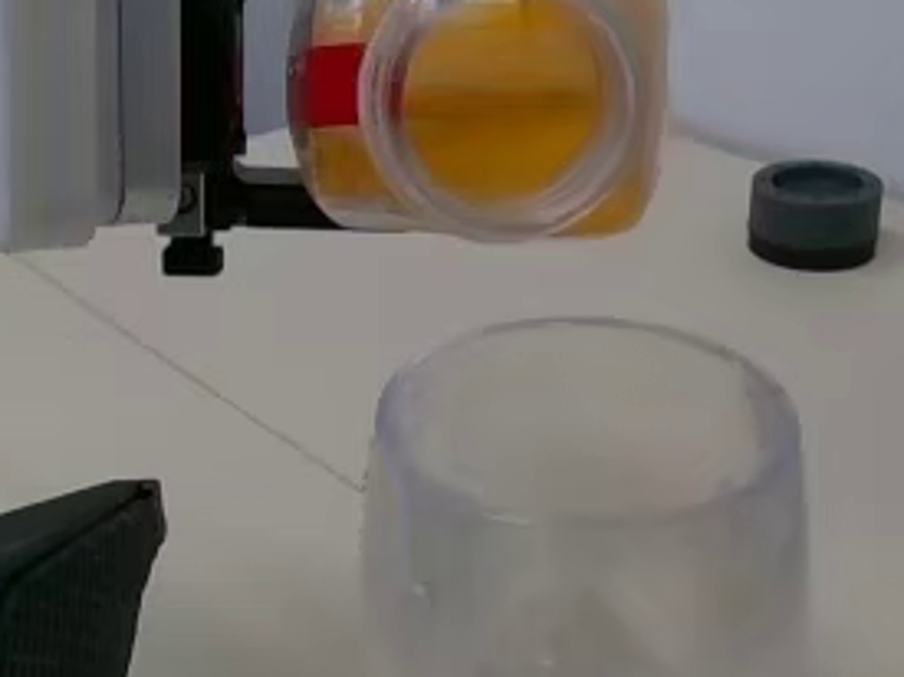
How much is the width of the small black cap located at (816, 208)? 6.1cm
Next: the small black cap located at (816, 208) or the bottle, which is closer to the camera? the bottle
